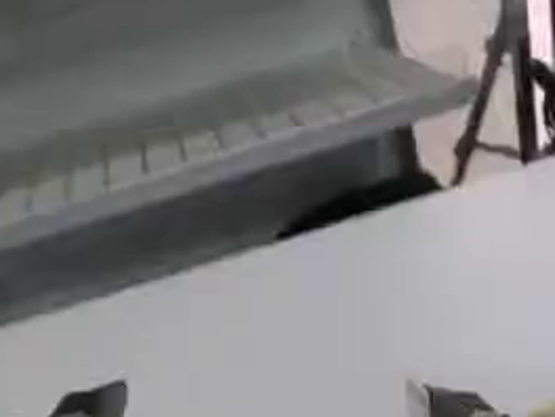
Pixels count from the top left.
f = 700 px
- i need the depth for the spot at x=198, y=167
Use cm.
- 95.4 centimeters.
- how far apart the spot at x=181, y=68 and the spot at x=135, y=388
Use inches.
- 36.9 inches.
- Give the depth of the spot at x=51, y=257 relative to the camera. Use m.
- 1.275 meters.
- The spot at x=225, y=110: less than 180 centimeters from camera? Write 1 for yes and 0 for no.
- 1
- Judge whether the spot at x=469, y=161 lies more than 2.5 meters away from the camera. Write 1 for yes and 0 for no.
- 0
